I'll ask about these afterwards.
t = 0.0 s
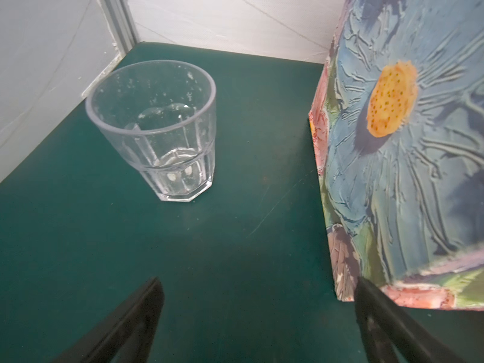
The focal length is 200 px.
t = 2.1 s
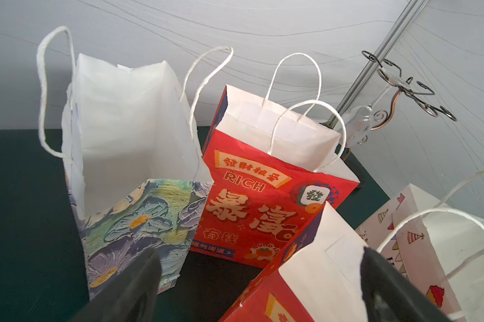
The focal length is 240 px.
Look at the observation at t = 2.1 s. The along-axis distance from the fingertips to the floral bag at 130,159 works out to 276 millimeters.
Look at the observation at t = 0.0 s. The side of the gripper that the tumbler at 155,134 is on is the left.
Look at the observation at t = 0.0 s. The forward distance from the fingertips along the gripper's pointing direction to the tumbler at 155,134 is 60 millimeters.
